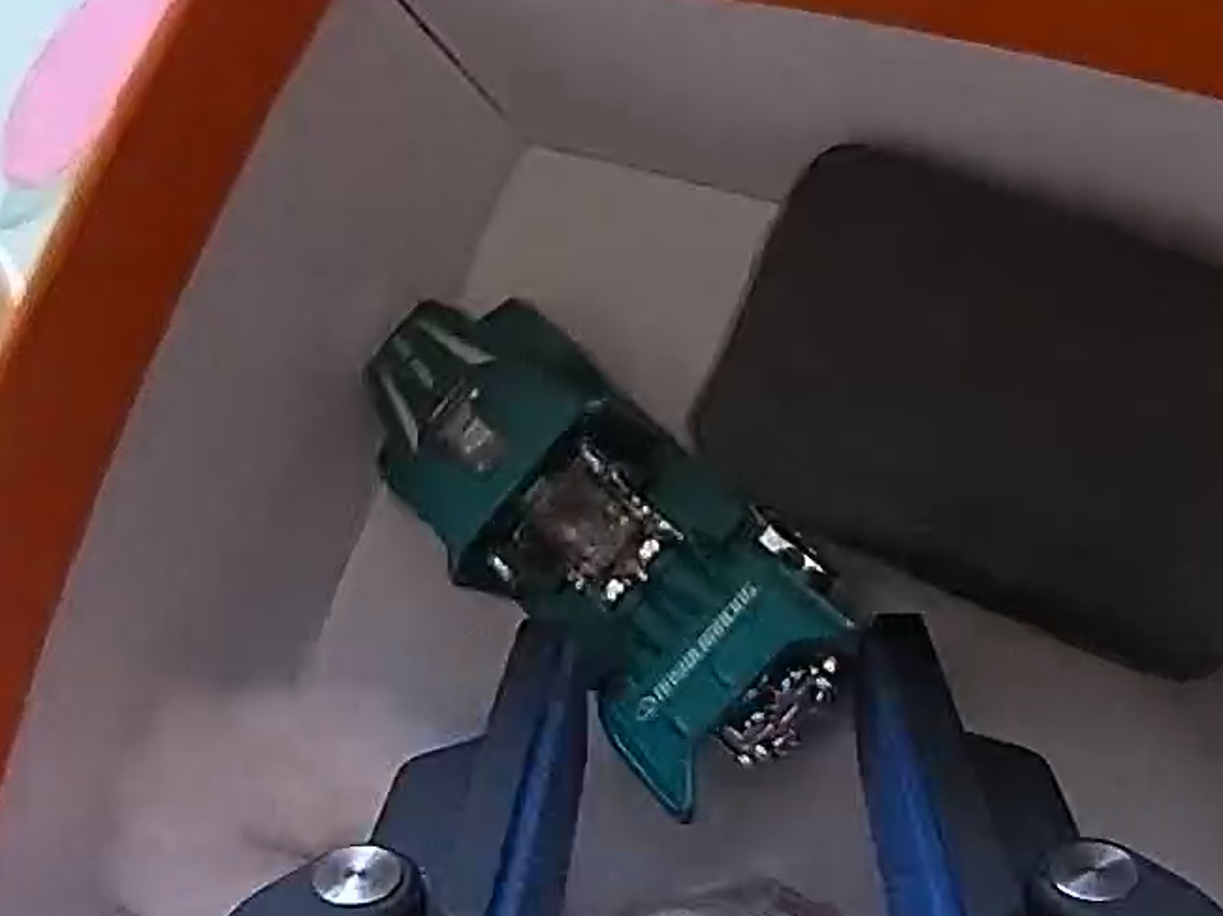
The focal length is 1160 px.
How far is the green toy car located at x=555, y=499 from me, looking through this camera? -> Approximately 12.6 centimeters.
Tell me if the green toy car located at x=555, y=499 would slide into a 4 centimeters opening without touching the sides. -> Yep.
